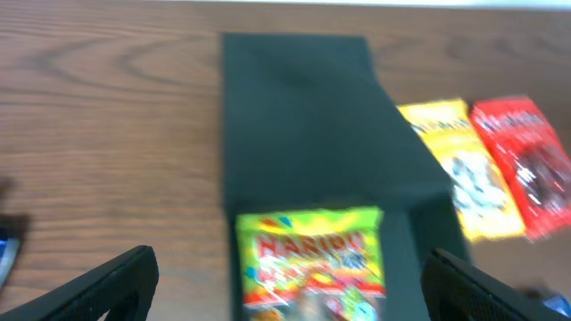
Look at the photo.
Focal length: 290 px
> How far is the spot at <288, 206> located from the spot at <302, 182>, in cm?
approx. 2.4 cm
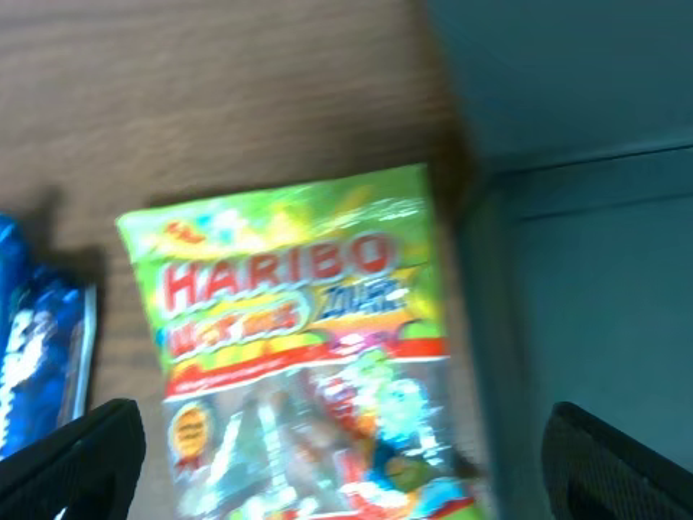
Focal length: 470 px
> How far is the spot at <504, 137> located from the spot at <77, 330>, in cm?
approx. 20.4 cm
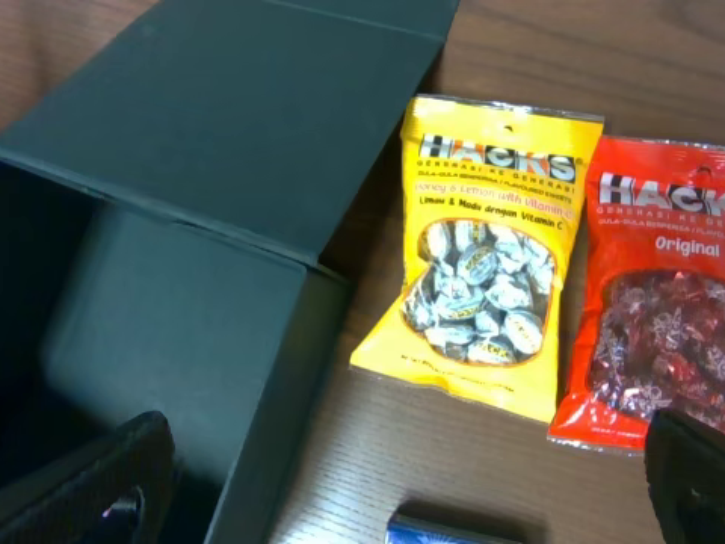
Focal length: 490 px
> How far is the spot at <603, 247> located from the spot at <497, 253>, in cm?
approx. 5.6 cm
